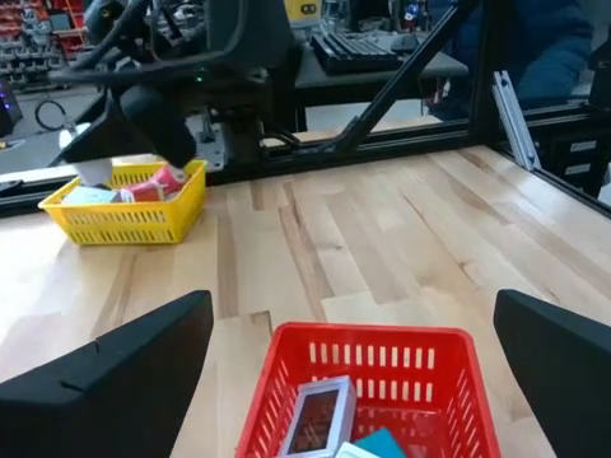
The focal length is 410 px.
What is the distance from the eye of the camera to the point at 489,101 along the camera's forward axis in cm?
58.7

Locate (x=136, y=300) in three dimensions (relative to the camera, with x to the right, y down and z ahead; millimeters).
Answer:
(-151, 65, 374)

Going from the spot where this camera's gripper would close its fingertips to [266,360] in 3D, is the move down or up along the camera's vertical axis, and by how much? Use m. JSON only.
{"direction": "down", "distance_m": 0.053}

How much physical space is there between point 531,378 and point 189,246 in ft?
1.307

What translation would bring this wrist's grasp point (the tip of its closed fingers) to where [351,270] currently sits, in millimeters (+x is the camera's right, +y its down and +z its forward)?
(30, 19, 275)

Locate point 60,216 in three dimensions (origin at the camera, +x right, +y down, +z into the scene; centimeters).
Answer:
(-25.5, -1.3, 43.5)

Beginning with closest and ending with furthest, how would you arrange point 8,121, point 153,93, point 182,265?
point 153,93, point 182,265, point 8,121

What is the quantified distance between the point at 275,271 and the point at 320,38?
2.767ft

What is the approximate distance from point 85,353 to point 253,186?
50.4 cm

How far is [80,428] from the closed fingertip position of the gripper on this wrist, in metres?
0.069

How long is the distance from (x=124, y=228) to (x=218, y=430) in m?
0.264

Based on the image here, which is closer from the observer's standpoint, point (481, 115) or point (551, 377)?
point (551, 377)

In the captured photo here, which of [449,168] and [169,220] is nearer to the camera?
[169,220]

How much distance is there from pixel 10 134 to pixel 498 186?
4.641 metres

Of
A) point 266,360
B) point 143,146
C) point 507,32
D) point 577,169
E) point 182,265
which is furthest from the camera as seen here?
point 577,169

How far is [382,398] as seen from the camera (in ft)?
0.824

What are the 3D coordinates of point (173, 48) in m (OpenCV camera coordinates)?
(-0.110, -0.150, 0.347)

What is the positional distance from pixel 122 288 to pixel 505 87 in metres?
0.550

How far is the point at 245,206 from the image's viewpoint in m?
0.516

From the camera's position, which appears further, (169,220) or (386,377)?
(169,220)

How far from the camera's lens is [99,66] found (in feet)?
1.084

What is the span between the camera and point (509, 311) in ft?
0.322

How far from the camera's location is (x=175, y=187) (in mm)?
480

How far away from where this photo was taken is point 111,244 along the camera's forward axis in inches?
18.21

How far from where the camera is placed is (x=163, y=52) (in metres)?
0.344

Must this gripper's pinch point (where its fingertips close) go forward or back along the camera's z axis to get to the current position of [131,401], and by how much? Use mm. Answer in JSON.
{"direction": "back", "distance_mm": 39}

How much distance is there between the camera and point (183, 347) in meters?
0.089
